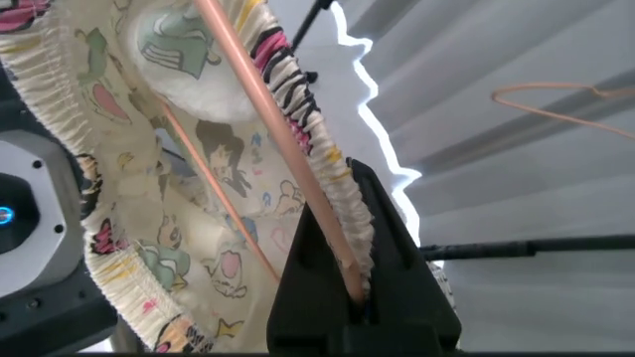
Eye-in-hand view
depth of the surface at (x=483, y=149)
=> Around 96.6 centimetres
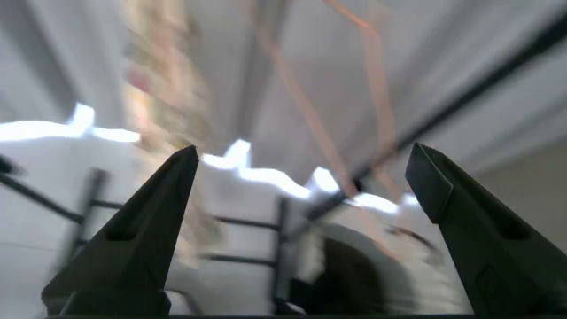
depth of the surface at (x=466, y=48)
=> Around 60.6 centimetres
